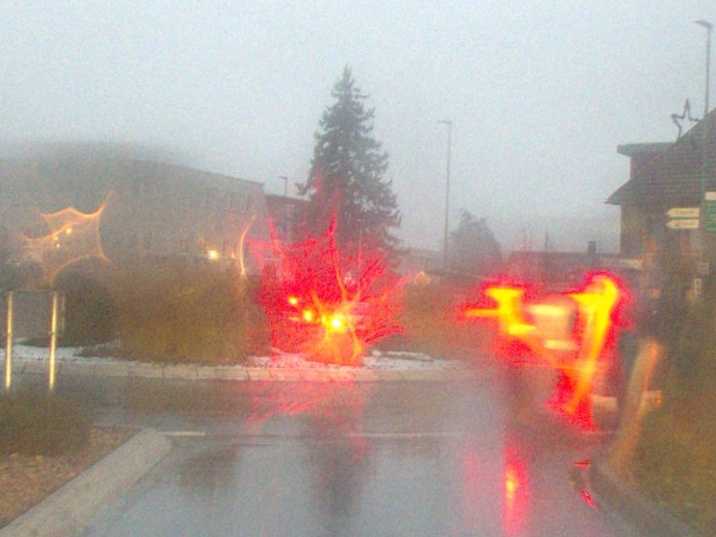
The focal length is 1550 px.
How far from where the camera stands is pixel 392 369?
83.2ft

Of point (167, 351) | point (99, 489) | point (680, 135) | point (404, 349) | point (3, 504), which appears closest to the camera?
point (3, 504)

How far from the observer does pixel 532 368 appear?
2114cm

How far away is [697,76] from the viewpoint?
49.0ft

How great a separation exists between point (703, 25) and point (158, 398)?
1228 centimetres

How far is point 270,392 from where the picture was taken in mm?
24156

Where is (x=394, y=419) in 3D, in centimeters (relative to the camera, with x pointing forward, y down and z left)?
(3058, 285, -72)

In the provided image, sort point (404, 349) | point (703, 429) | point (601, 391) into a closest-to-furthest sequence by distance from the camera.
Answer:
point (703, 429)
point (601, 391)
point (404, 349)

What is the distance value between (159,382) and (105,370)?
4.00 feet

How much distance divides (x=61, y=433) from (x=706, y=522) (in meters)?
5.32

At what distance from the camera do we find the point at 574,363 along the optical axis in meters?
20.9

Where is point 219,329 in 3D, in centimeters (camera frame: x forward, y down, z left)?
(2464, 93, 220)

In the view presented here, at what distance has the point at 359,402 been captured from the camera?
25565 millimetres

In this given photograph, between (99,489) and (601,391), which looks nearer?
(99,489)

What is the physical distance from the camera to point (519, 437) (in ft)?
69.6

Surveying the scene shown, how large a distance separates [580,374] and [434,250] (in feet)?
143

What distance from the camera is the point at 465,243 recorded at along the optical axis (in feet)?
210

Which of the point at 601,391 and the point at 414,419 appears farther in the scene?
the point at 414,419

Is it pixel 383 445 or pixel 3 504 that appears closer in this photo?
pixel 3 504

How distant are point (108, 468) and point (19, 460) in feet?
2.19

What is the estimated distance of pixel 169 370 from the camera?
23413 millimetres

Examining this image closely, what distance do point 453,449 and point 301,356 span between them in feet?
19.6

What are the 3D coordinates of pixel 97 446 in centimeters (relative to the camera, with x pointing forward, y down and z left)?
(1312, 143, 219)
